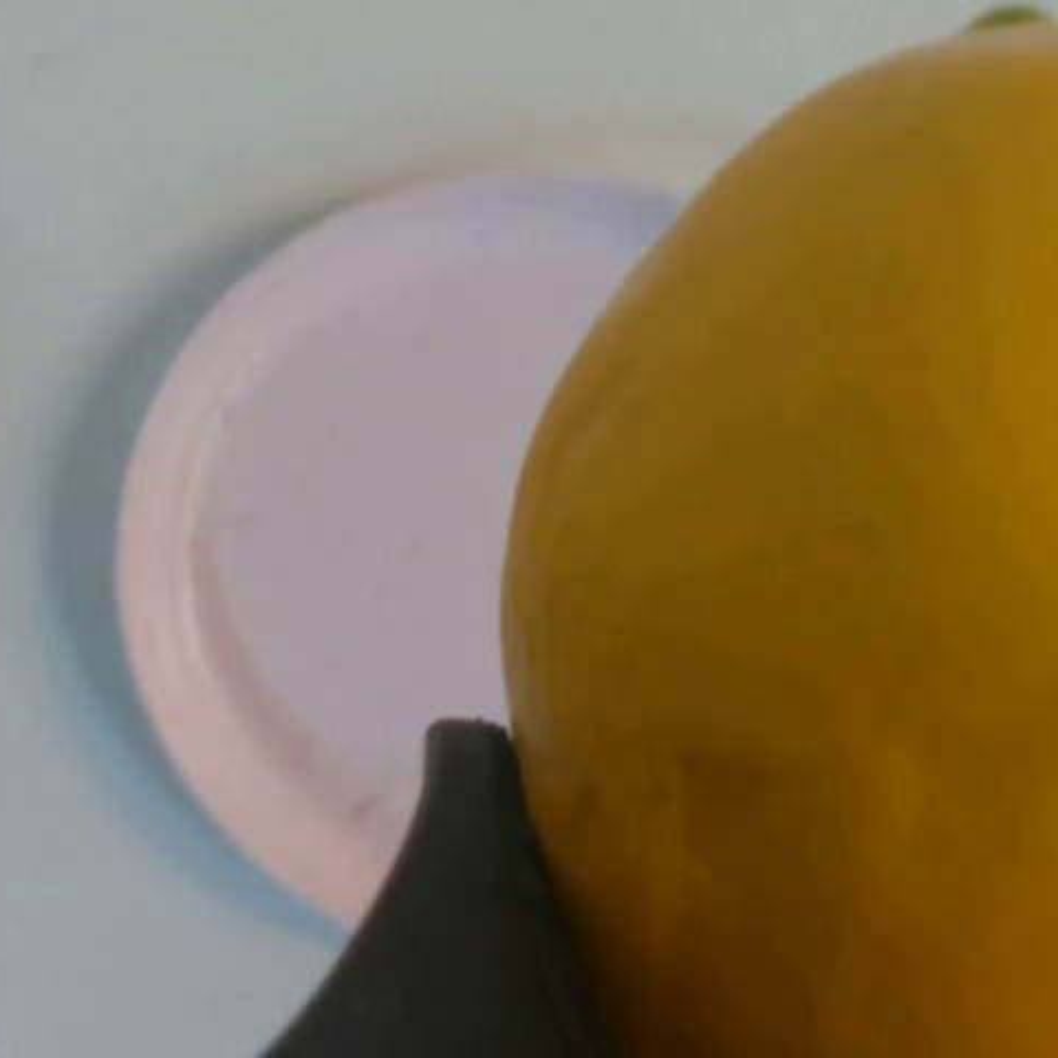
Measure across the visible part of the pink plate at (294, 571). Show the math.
True span ≈ 16.1 cm
Edge pixels: (231, 839), (455, 179)
Apparent span = √((455 - 231)² + (839 - 179)²) = 697 px
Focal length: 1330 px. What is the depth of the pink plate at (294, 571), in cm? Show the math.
Depth = focal length × true span / apparent span = 1330 × 16.1 / 697 = 30.7 cm
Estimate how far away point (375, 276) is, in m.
0.312
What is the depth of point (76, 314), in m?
0.326
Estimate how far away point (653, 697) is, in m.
0.085
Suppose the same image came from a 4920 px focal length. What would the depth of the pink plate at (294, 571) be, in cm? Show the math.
Depth = focal length × true span / apparent span = 4920 × 16.1 / 697 = 113.6 cm
